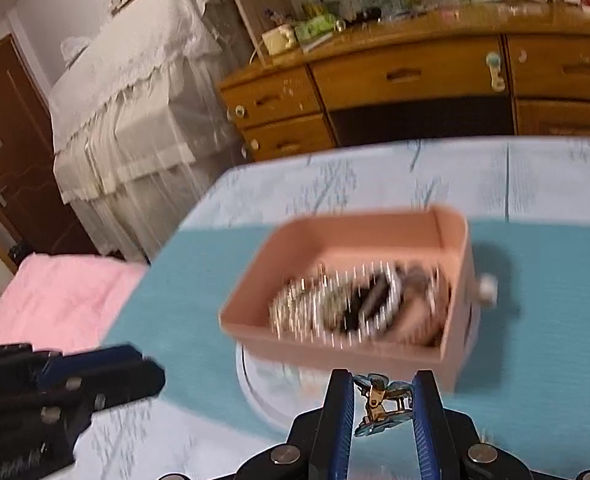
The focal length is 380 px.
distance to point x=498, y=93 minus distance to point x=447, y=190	0.37 m.
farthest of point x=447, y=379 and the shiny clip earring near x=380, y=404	Point x=447, y=379.
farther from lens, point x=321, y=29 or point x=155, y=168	Point x=155, y=168.
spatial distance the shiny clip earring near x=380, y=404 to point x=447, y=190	0.29 m.
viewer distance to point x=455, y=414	0.09 m.
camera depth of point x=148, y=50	1.20 m.
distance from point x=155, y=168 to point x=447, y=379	1.41 m.
